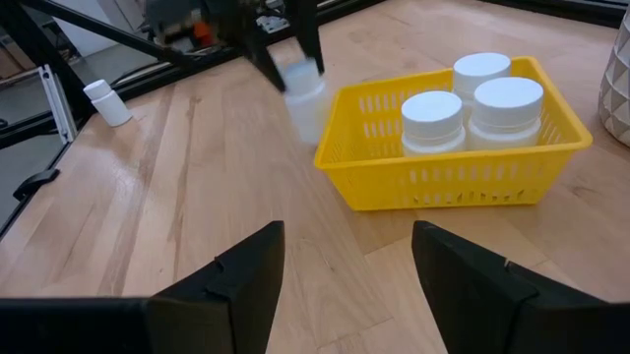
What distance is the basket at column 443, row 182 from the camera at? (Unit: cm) Roughly 20.4 centimeters.
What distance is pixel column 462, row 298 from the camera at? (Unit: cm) Roughly 7.5 centimeters.
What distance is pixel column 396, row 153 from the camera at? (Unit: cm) Roughly 29.4 centimeters.
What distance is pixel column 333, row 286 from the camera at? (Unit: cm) Roughly 20.8 centimeters.
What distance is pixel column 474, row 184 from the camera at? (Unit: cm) Roughly 20.1 centimeters.
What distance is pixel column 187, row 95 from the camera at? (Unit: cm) Roughly 56.5 centimeters.
